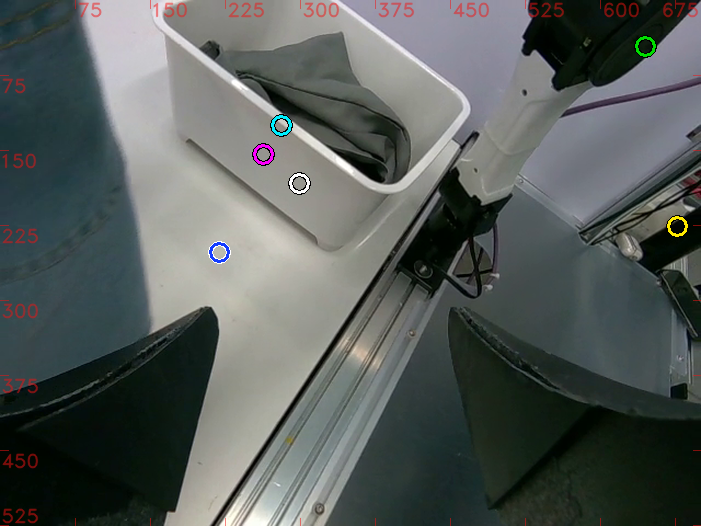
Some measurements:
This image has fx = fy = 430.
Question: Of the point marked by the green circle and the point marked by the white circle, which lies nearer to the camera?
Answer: The point marked by the green circle.

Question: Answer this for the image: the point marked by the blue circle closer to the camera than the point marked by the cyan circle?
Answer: Nope.

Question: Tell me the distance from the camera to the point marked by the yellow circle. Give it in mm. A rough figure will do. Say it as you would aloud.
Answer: Eight hundred sixteen millimetres.

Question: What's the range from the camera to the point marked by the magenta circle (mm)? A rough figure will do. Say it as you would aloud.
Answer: Five hundred thirteen millimetres.

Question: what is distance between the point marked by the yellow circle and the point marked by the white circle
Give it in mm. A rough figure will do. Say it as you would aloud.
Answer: Seven hundred fifty-three millimetres.

